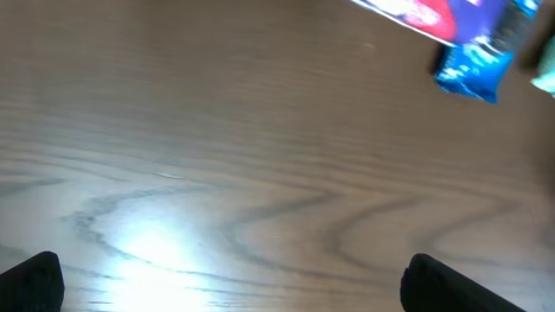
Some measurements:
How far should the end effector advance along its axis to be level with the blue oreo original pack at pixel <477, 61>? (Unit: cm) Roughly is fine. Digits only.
24
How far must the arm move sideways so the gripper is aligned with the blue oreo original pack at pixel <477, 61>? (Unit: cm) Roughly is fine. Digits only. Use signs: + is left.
-20
